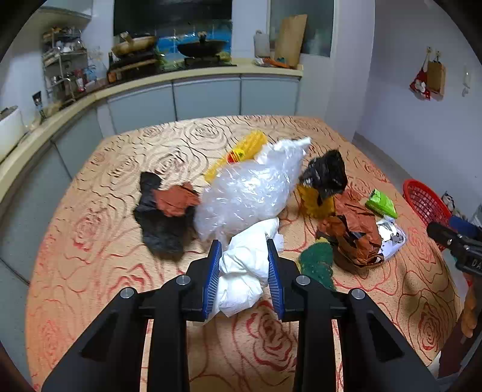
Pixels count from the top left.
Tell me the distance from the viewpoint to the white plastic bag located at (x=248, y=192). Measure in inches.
5.7
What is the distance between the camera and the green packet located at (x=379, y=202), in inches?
8.5
